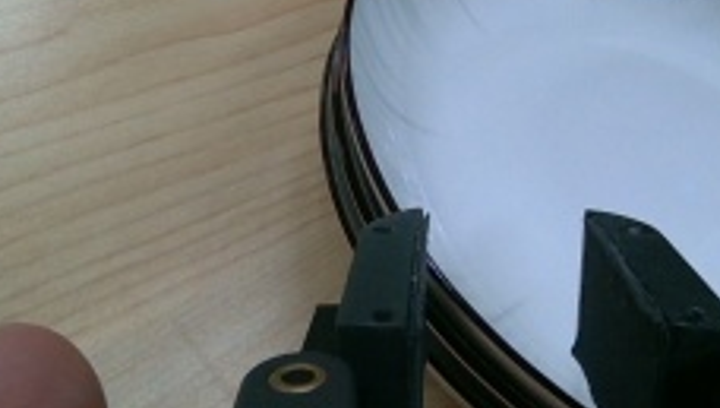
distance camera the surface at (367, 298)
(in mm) It's 77 millimeters away.
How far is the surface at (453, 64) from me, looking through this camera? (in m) Its depth is about 0.180 meters.
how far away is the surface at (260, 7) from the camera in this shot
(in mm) About 213 millimeters from the camera.
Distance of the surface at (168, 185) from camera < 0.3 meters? Yes
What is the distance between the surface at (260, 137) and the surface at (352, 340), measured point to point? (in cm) Estimated: 11.8 centimeters.
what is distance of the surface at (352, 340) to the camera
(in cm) Around 7.2 centimeters.
